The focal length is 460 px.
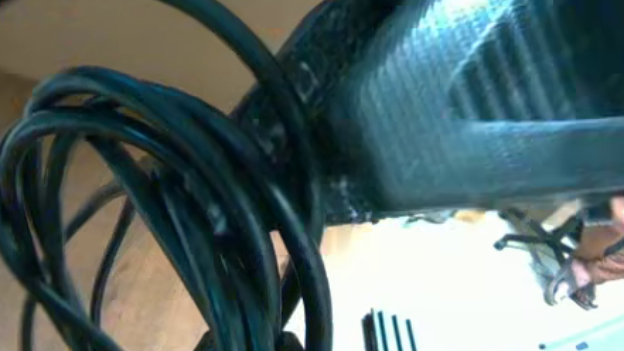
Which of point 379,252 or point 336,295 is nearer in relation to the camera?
point 336,295

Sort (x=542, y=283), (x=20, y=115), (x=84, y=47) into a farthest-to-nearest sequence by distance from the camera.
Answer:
(x=542, y=283) > (x=84, y=47) > (x=20, y=115)

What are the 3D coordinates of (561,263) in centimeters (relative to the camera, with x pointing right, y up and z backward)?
(132.9, -47.9, -260.4)

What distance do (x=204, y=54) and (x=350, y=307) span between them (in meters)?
0.488

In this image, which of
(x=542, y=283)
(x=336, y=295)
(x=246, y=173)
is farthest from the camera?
(x=542, y=283)

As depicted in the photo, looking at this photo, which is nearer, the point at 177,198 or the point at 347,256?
the point at 177,198

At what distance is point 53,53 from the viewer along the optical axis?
792 mm

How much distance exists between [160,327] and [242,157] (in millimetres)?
475

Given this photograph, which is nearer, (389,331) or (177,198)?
(177,198)

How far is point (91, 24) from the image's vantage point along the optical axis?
0.767 meters

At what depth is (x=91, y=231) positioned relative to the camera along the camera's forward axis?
0.570 meters

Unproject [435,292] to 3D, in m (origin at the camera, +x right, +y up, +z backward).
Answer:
(0.527, -0.508, -2.041)

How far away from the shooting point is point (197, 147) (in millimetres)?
85

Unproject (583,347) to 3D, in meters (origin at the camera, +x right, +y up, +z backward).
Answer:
(0.208, -0.133, -0.372)

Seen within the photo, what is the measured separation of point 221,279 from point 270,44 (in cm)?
74.0

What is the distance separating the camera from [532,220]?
2.923 m

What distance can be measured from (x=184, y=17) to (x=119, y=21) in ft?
0.379

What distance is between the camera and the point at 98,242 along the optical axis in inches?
22.11

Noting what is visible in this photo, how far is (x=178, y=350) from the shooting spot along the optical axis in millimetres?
486

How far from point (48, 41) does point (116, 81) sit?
33.25 inches

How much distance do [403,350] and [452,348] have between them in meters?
0.087

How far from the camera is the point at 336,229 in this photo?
76.3cm

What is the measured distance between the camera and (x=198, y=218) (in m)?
0.089
